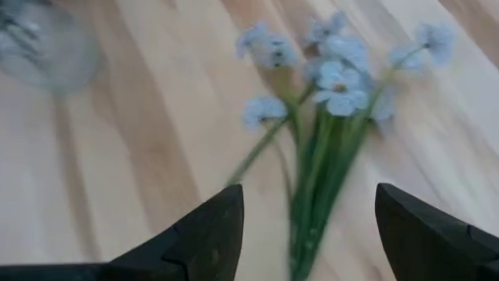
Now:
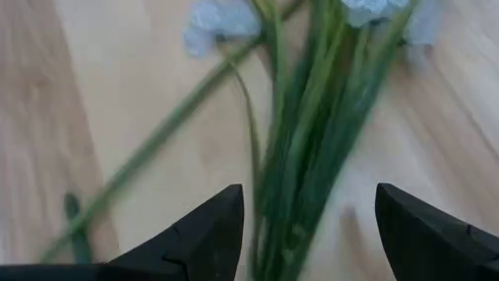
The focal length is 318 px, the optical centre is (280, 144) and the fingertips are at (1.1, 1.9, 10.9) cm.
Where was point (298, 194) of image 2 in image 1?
[313, 212]
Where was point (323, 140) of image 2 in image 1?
[325, 180]
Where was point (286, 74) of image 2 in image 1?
[304, 142]
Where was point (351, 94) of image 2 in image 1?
[341, 153]
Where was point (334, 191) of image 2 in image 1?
[333, 208]
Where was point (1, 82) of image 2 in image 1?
[140, 148]
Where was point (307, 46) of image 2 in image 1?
[315, 123]
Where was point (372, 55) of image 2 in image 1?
[353, 130]
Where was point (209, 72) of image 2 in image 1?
[259, 140]
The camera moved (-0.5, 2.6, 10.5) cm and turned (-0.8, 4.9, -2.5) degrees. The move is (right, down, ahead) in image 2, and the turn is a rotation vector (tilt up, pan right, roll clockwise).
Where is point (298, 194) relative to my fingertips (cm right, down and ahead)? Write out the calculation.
Match in image 1: (313, 212)
Lens distortion: small
Without the rotation = (313, 212) rotated by (0.8, -4.9, 2.5) degrees = (283, 208)
Disparity in x = 283 - 298 = -15 px
Pixels from centre = 283 - 280 = 3 px
Depth = (focal length * move right - pixels from centre * move ahead) / disparity = (318 * (-0.5) - 3 * 10.5) / (-15) = (-159 - 31.5) / (-15) = -190.5 / (-15) = 12.7 cm
Right of the camera = (x - centre x) * depth / focal length = (298 - 280) * 12.7 / 318 = 0.7 cm
Down from the camera = (y - centre y) * depth / focal length = (194 - 144) * 12.7 / 318 = 2.0 cm
From the fingertips = (right, down, depth) - fingertips = (0.7, 2.0, 12.7) - (1.1, 1.9, 10.9) = (-0.4, 0.1, 1.8) cm
Would closing now pinch that exact spot? no
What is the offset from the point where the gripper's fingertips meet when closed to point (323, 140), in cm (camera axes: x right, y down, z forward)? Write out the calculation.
Match in image 1: (325, 180)
Lens distortion: small
Without the rotation = (325, 180) rotated by (0.8, -4.9, 2.5) degrees = (296, 177)
Disparity in y = 177 - 140 = 37 px
Pixels from centre = 177 - 144 = 33 px
Depth = (focal length * move down - pixels from centre * move ahead) / disparity = (318 * 2.6 - 33 * 10.5) / 37 = (826.8 - 346.5) / 37 = 480.3 / 37 = 13.0 cm
Right of the camera = (x - centre x) * depth / focal length = (323 - 280) * 13.0 / 318 = 1.8 cm
Down from the camera = (y - centre y) * depth / focal length = (140 - 144) * 13.0 / 318 = -0.2 cm
From the fingertips = (right, down, depth) - fingertips = (1.8, -0.2, 13.0) - (1.1, 1.9, 10.9) = (0.7, -2.1, 2.1) cm
Would closing now pinch that exact spot? no
